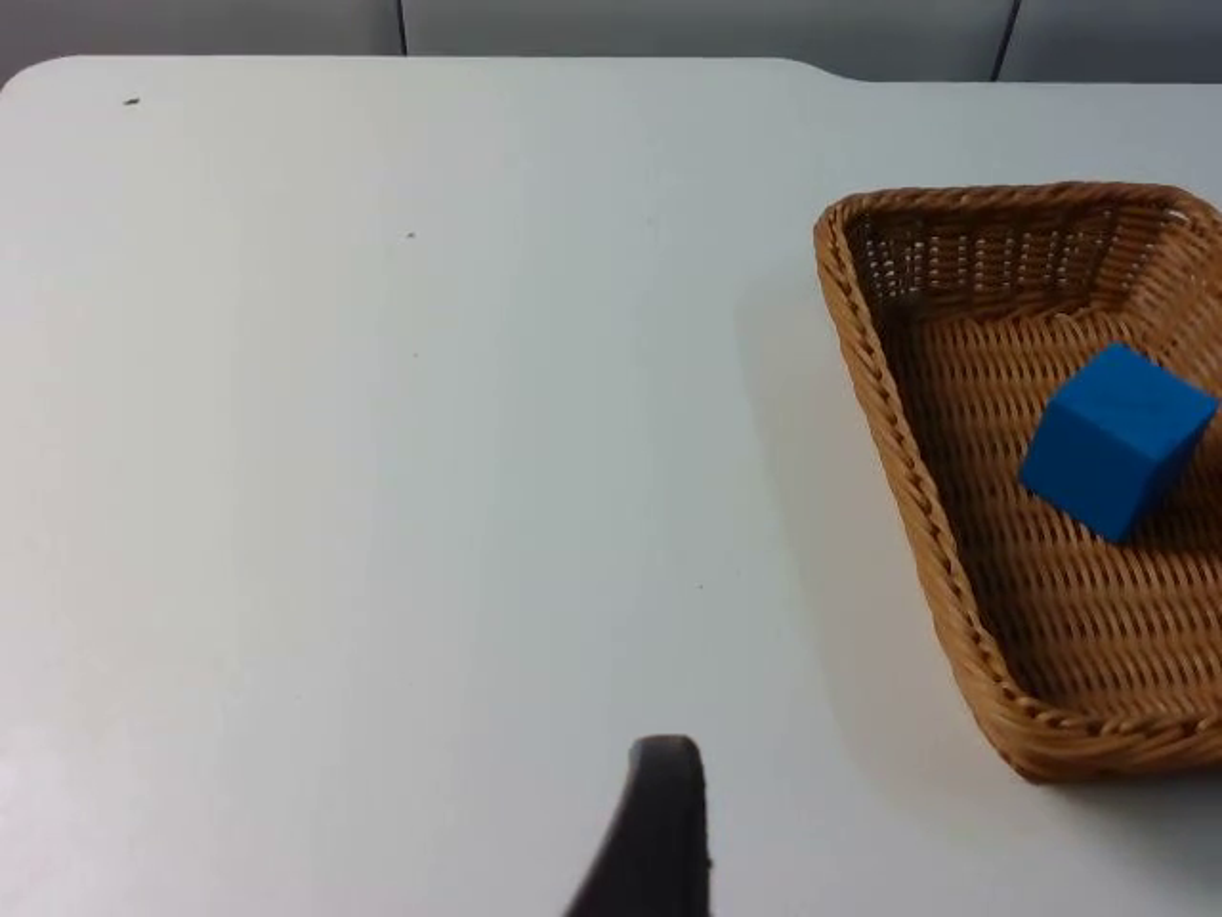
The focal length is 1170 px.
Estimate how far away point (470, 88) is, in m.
0.743
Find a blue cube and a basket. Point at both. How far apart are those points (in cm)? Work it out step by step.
Blue cube: at (1117, 440), depth ≈ 46.5 cm
Basket: at (898, 409), depth ≈ 47.3 cm
Offset in the image plane ≈ 8.5 cm
Depth offset = 47.3 − 46.5 = 0.8 cm
Distance = √(offset in the image plane² + depth offset²) = √(8.5² + 0.8²) = 8.5 cm
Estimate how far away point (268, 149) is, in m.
0.692
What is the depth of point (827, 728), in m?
0.449
